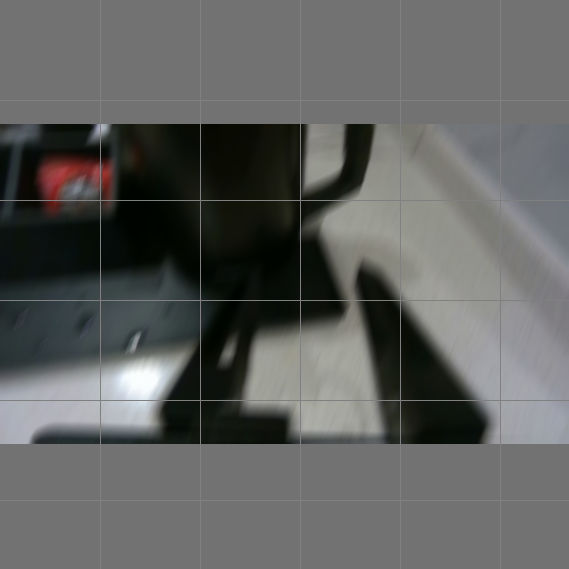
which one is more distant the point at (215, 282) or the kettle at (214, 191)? The point at (215, 282)
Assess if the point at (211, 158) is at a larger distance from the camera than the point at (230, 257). No
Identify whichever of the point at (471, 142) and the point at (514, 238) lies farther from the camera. The point at (471, 142)
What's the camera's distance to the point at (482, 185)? About 33.6 cm
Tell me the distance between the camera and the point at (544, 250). About 27.7 cm
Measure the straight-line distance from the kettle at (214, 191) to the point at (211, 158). About 2.2 cm
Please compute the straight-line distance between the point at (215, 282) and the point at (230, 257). About 3.6 cm
